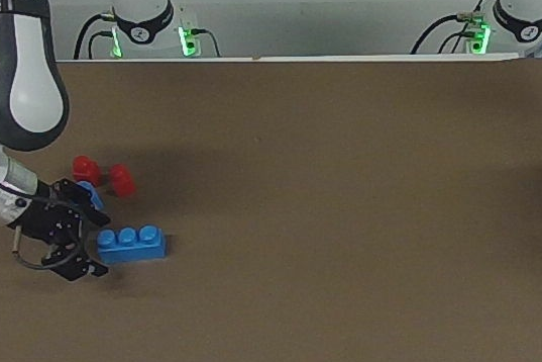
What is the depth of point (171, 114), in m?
1.152
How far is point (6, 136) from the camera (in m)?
0.705
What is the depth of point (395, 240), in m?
1.008
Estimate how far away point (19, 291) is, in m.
0.943
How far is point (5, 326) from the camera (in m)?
0.908
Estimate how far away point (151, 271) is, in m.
0.966
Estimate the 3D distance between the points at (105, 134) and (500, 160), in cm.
71.2
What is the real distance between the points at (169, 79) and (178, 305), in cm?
48.0
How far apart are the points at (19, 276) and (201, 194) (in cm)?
30.3
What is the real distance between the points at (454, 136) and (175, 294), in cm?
56.1
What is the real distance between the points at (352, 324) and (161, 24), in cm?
76.7
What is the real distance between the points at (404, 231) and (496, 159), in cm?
23.0
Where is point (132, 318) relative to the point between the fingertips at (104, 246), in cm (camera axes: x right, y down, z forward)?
5.8, 10.2, -4.2
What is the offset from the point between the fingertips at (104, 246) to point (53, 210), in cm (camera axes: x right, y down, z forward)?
-2.4, -6.1, -11.7
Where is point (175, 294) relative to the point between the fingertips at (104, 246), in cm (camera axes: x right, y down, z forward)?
11.4, 7.2, -1.7
